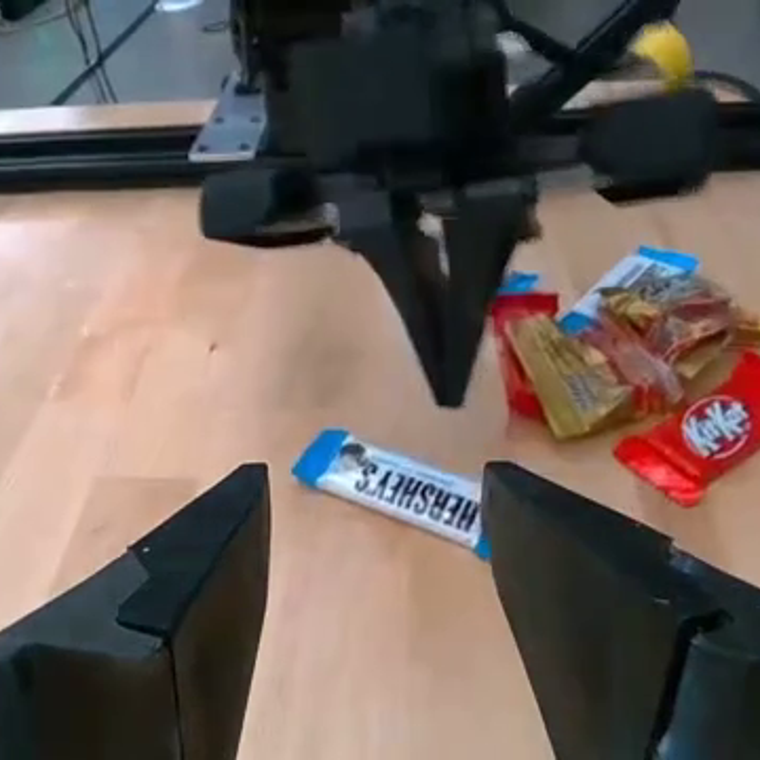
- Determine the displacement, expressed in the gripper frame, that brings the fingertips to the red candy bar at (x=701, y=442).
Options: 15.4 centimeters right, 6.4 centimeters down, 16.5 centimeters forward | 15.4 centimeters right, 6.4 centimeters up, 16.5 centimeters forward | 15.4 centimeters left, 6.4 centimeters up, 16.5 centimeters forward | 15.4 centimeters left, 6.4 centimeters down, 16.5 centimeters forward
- 15.4 centimeters right, 6.4 centimeters down, 16.5 centimeters forward
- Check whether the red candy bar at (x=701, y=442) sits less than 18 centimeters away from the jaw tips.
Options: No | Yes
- No
